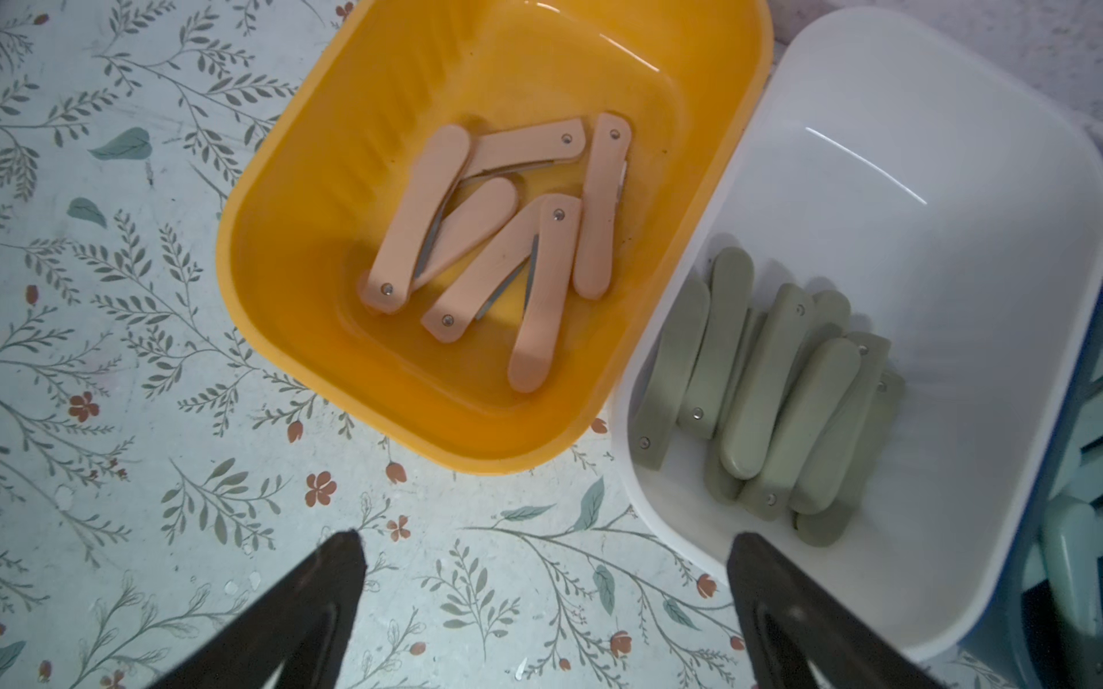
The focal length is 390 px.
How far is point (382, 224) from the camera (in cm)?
21.6
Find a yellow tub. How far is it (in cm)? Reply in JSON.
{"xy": [492, 65], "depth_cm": 22.8}
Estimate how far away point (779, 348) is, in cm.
20.3
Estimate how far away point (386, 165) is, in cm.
21.4
